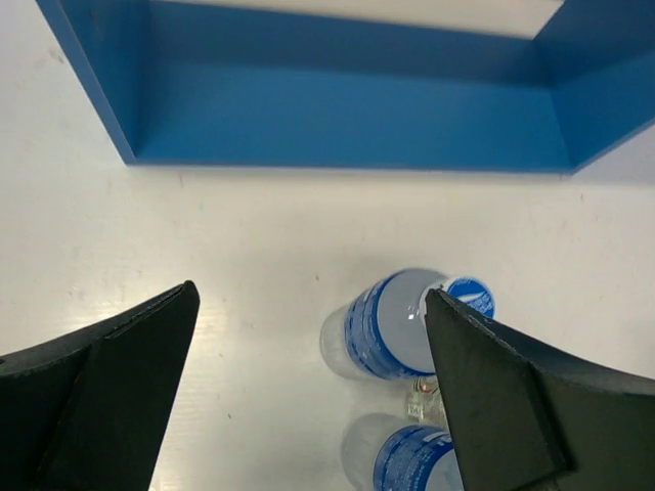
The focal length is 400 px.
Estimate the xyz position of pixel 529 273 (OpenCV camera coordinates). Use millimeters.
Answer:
(222, 28, 434)

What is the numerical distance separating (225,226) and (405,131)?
226 millimetres

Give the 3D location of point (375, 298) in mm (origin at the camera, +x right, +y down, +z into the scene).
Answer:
(27, 28, 225)

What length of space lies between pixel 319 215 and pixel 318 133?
0.091 m

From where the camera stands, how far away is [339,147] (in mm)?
425

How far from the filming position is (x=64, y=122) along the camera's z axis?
0.382m

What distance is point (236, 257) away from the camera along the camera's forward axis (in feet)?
1.233

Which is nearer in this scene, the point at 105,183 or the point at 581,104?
the point at 105,183

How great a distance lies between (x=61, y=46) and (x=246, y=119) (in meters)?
0.187

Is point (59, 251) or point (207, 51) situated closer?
point (59, 251)

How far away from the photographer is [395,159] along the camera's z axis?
43.5 centimetres

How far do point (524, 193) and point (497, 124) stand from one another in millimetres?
90

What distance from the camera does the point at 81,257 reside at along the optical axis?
1.142 ft

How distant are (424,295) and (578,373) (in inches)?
4.98

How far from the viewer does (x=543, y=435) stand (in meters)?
0.068

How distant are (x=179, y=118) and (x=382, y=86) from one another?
0.228 m

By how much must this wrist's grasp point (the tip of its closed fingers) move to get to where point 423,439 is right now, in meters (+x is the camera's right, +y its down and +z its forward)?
(0.061, 0.092, 0.078)

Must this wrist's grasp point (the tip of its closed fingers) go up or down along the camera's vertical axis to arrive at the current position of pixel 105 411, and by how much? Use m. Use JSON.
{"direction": "down", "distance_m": 0.019}

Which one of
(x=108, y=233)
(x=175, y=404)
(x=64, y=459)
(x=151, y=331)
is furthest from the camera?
(x=108, y=233)

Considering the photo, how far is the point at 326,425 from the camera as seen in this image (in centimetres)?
34.6

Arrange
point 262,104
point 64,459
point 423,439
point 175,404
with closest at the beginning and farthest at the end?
point 64,459
point 423,439
point 175,404
point 262,104

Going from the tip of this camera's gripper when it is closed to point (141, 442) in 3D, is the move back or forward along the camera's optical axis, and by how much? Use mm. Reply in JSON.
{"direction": "back", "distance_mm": 42}

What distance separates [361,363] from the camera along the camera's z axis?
0.841 ft

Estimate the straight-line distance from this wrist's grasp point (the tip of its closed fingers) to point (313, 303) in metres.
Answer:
0.230

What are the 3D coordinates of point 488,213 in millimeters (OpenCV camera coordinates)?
(182, -39, 447)

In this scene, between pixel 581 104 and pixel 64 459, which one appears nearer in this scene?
pixel 64 459

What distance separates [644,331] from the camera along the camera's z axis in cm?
44.0
